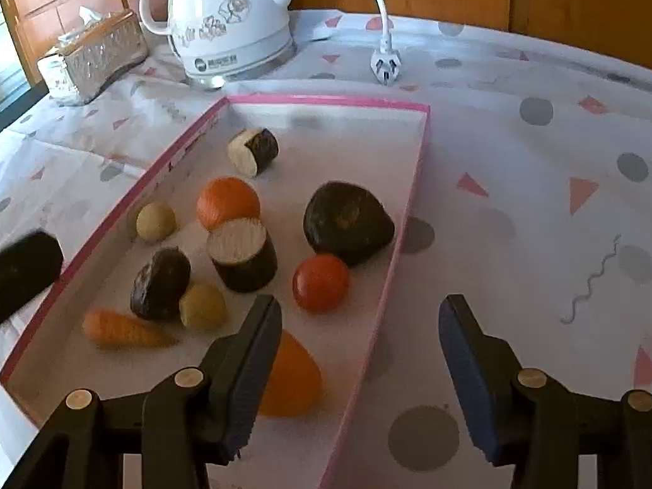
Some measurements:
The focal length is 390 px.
If you scanned the image starting at its left edge, which would you reach last, the tan round fruit seen at 155,221 or the dark cut fruit chunk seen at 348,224? The dark cut fruit chunk.
If tape were laid horizontally from the left edge of the picture, which would it reach using less tape, the tan round fruit seen at 155,221 or the dark cut fruit chunk? The tan round fruit.
Is the carrot closer to the image's right edge than to its left edge? No.
If each object's y is its pixel distance from the top edge of the image, which is nearer zero, the carrot or the dark cut fruit chunk? The dark cut fruit chunk.
